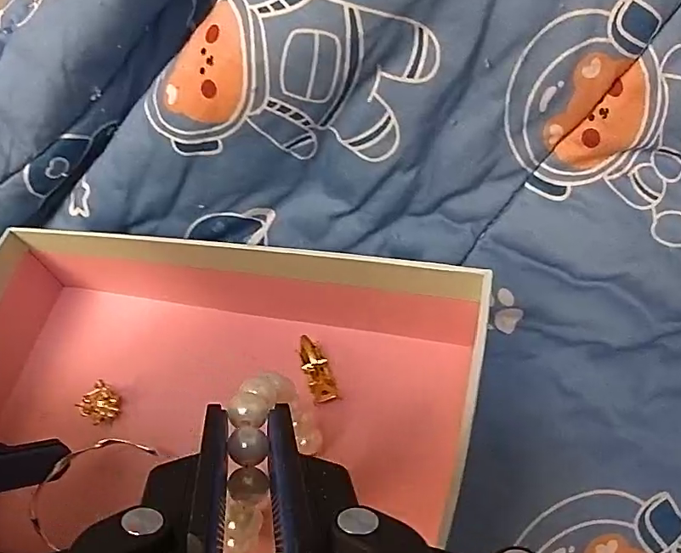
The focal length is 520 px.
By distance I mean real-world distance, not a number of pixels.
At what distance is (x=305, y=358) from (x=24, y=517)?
0.447 ft

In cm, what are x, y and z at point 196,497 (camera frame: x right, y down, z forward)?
(-2.3, 3.8, 8.2)

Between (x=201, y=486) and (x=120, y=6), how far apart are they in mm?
190

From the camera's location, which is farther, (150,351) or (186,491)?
(150,351)

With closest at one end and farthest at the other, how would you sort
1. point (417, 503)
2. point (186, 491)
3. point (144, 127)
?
point (186, 491)
point (417, 503)
point (144, 127)

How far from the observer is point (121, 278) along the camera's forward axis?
21.1 centimetres

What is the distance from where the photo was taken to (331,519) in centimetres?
8.1

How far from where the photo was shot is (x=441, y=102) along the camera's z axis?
17.2cm

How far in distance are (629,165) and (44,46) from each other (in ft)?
0.796

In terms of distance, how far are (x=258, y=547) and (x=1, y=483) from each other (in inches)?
3.72

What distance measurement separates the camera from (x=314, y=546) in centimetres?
7.4

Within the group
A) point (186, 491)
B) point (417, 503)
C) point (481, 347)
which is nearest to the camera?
point (186, 491)

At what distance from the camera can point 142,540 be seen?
0.219 ft

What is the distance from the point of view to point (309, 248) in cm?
21.6

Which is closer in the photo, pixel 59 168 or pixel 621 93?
pixel 621 93

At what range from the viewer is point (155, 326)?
21.4 centimetres

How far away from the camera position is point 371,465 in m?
0.170

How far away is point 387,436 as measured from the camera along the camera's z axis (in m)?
0.175

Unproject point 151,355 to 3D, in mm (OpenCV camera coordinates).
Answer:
(-78, 33, 207)

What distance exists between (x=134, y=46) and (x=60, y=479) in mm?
192

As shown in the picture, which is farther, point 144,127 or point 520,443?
point 144,127

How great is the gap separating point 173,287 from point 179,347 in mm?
25

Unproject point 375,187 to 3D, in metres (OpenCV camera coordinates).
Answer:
(0.014, -0.033, 0.195)
